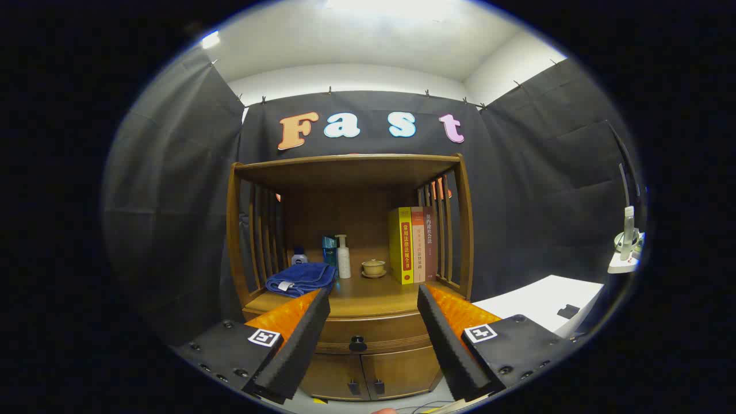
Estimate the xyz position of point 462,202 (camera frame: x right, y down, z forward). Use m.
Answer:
(0.229, -0.035, 0.444)

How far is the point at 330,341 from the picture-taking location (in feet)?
1.15

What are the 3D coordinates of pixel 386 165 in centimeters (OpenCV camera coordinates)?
(3.6, -14.8, 48.2)

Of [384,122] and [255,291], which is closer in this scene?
[255,291]

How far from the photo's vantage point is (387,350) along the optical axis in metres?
0.36

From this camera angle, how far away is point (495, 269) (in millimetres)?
1142

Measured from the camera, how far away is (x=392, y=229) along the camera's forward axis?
71.0 cm

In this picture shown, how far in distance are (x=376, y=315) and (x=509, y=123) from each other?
1.88 meters

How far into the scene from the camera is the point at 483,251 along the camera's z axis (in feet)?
3.80

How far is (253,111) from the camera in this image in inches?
45.86

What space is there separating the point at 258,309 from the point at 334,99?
1694 mm

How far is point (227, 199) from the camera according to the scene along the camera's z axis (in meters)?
0.38

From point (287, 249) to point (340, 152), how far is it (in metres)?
0.83

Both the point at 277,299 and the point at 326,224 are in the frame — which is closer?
the point at 277,299

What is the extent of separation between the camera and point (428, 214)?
625mm

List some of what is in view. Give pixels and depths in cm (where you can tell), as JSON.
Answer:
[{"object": "white table", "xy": [543, 302]}, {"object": "dark round knob", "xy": [357, 343], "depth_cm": 34.2}, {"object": "folded blue towel", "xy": [302, 278], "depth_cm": 50.7}, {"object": "white pump bottle", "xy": [343, 257], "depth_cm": 71.4}, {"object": "wooden countertop", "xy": [368, 296], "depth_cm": 50.6}, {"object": "wooden cabinet", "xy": [351, 172], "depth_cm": 53.1}]

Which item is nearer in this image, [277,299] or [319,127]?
[277,299]

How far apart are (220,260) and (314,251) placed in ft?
2.07
